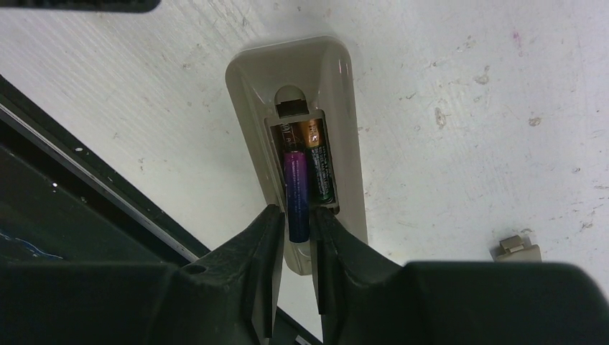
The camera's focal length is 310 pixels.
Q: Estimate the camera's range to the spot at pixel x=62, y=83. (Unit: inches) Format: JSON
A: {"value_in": 5.5}
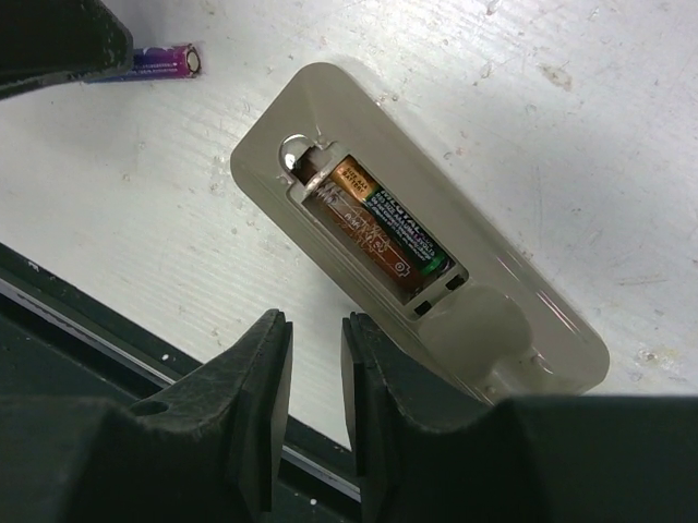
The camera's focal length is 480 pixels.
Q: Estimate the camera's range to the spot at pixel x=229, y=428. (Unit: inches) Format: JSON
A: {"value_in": 2.6}
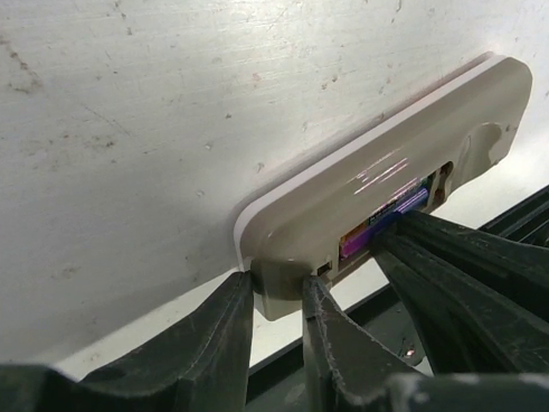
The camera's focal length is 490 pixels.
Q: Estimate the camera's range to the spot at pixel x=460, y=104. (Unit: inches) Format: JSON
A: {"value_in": 6.4}
